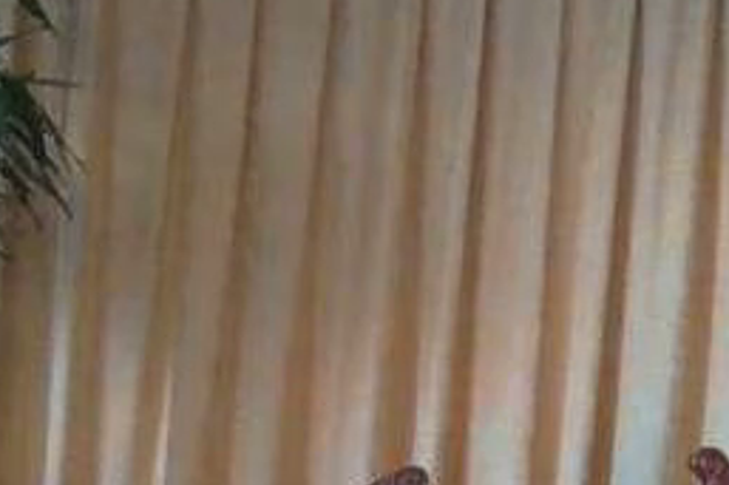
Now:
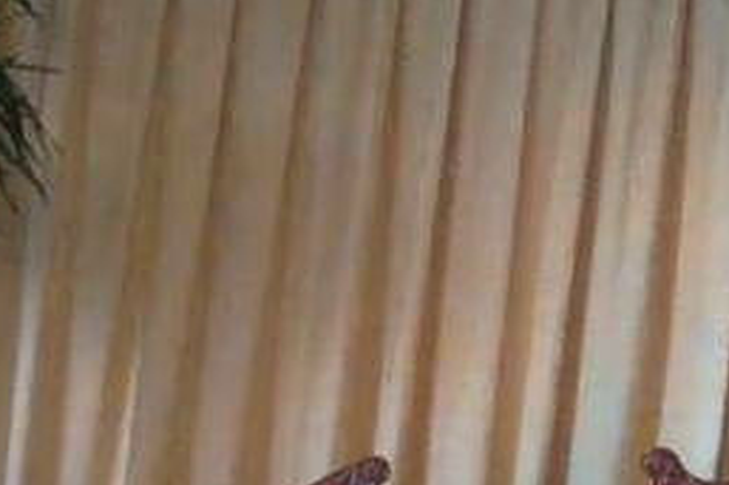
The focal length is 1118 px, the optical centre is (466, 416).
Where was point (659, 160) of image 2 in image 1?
[695, 151]
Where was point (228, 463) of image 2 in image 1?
[264, 478]
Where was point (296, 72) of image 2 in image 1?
[320, 77]
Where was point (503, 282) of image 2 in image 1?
[538, 283]
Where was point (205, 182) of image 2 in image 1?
[232, 193]
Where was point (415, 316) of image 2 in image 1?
[450, 321]
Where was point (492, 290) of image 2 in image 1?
[527, 292]
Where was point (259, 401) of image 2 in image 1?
[294, 413]
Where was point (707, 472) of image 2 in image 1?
out of view
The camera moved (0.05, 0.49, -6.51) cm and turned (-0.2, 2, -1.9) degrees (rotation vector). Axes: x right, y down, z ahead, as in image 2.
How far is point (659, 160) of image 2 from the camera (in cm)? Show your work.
In image 1: (695, 151)
Lens distortion: small
Without the rotation = (695, 151) rotated by (0.2, -2, 1.9) degrees = (663, 156)
Shift in x = 663 - 659 = 4 px, too small to triangulate
Depth ≈ 270.7 cm
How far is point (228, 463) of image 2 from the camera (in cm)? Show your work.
In image 1: (264, 478)
Lens distortion: small
Without the rotation = (264, 478) rotated by (0.2, -2, 1.9) degrees = (222, 467)
Shift in x = 222 - 228 = -6 px, too small to triangulate
Depth ≈ 267.6 cm
